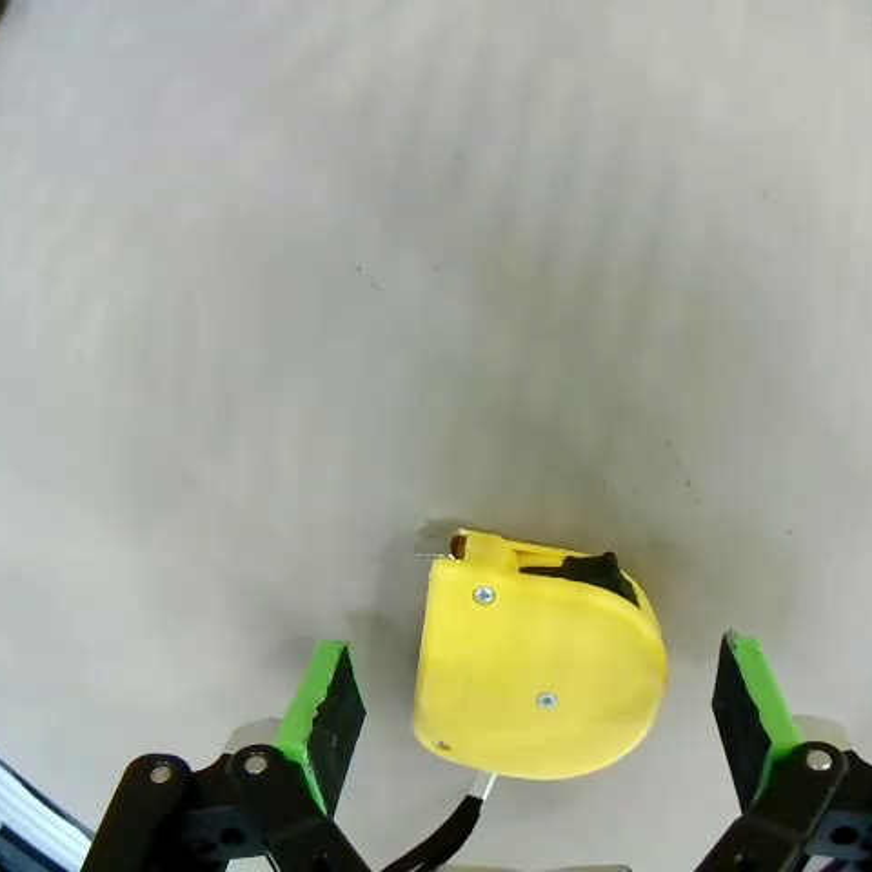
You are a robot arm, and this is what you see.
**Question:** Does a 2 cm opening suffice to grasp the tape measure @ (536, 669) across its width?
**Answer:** no

